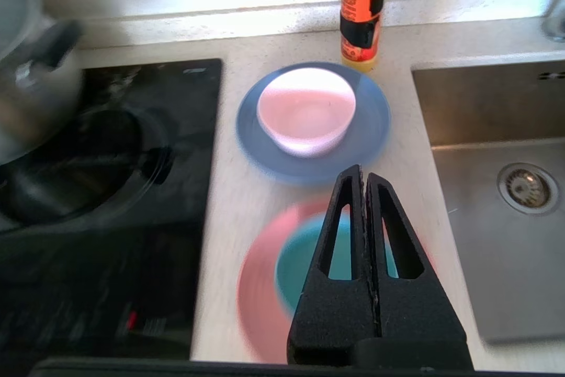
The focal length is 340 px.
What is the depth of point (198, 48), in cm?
55.8
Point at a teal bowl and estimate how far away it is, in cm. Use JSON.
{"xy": [293, 262], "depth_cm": 34.3}
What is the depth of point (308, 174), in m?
0.42
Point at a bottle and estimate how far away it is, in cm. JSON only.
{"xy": [353, 30], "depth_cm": 45.7}
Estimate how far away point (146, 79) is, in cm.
51.9
